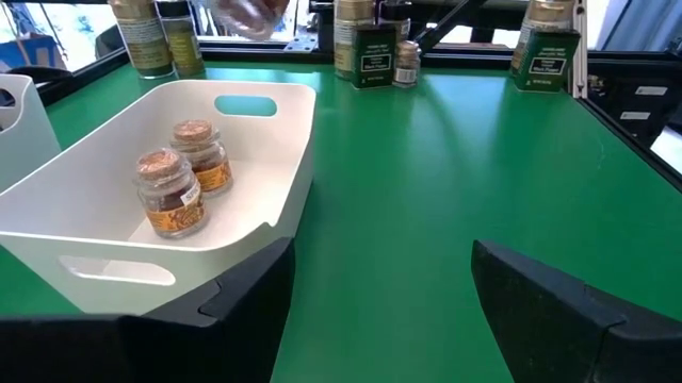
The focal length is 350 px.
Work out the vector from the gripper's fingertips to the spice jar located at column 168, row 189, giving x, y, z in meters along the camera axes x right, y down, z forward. (-0.129, -0.023, 0.124)
